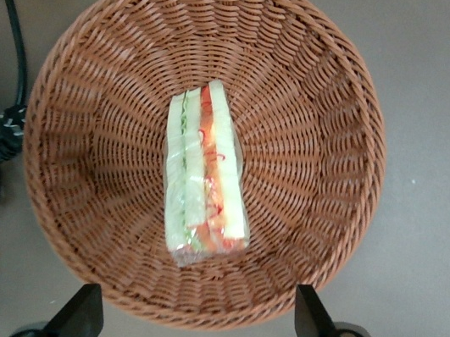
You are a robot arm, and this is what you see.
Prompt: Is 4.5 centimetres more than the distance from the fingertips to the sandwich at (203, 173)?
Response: nope

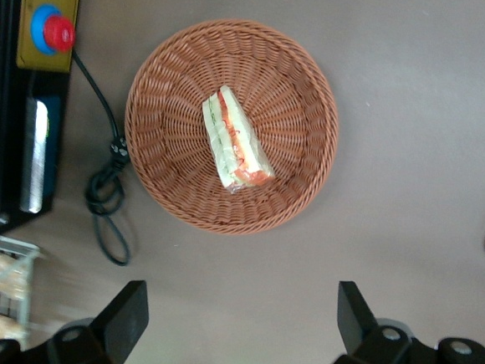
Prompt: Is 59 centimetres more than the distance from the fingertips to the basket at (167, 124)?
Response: yep

